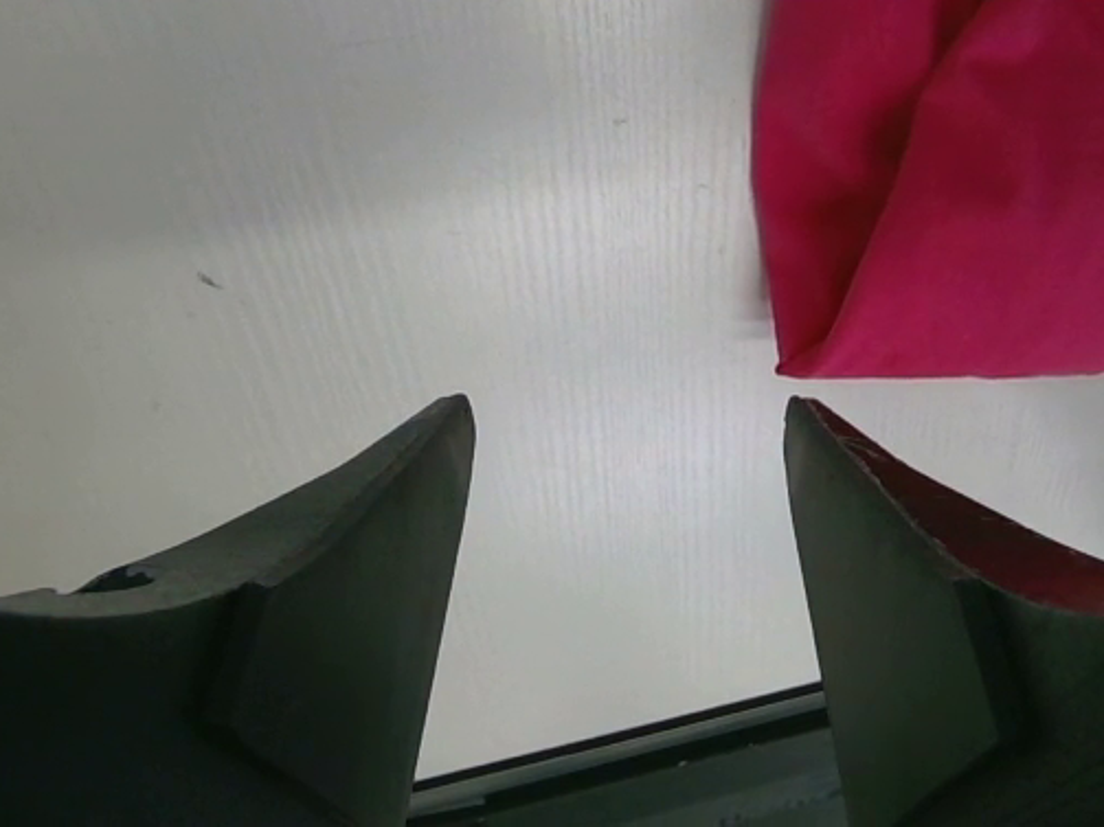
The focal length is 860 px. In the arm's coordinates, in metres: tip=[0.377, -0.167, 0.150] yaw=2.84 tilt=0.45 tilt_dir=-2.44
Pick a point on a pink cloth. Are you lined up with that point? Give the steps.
Pink cloth: at (1004, 191)
Spot straight below the gripper: (521, 164)
Gap right in the picture ≈ 0.133 m
Gap up in the picture ≈ -0.003 m
Picture right, in the arm's axes = (cos(yaw), sin(yaw)) = (cos(2.84), sin(2.84)) = (-0.955, 0.297)
Picture up, in the arm's axes = (-sin(yaw), cos(yaw)) = (-0.297, -0.955)
Move = gap right × picture right + gap up × picture up = 0.133 × (-0.955, 0.297) + (-0.003) × (-0.297, -0.955) = (-0.126, 0.042) m
Goal = tip + move = (0.377, -0.167) + (-0.126, 0.042) = (0.251, -0.125) m
Distance to move = √((-0.126)² + 0.042²) = 0.133 m
Lined up (within 0.02 m)? 0.133 ≥ 0.02, so no
